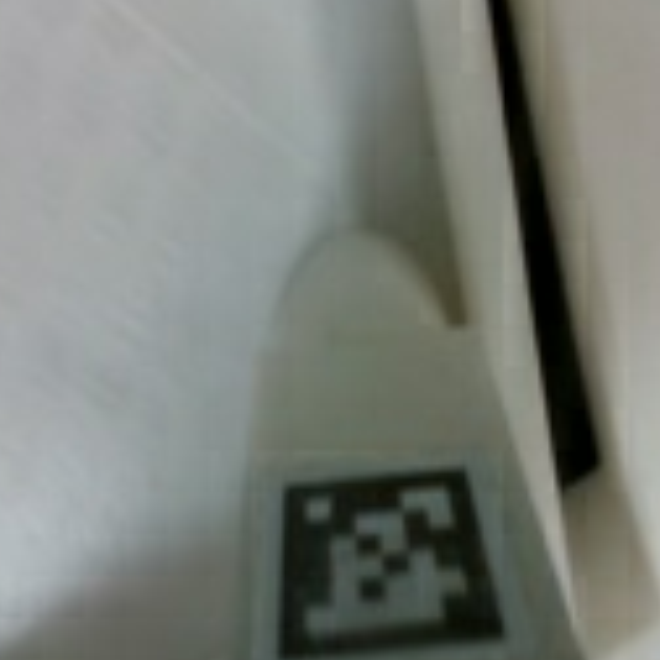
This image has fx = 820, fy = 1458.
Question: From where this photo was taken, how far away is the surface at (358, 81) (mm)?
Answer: 122 mm

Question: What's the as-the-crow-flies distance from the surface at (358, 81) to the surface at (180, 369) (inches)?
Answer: 1.5 in

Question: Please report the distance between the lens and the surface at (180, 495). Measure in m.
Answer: 0.129 m

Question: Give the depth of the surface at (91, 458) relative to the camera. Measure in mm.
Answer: 134 mm

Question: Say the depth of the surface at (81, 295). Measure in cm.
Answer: 13.2 cm

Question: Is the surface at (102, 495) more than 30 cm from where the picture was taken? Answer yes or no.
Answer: No

